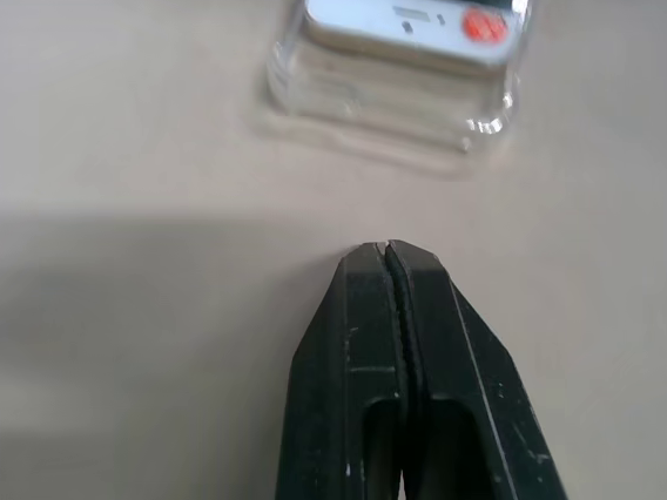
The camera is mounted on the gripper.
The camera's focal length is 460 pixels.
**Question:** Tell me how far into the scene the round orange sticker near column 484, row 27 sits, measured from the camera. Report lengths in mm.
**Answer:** 113 mm

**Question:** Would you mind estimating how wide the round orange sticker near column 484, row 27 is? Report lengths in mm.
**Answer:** 11 mm

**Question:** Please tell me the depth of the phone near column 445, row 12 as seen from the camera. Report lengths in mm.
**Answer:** 114 mm

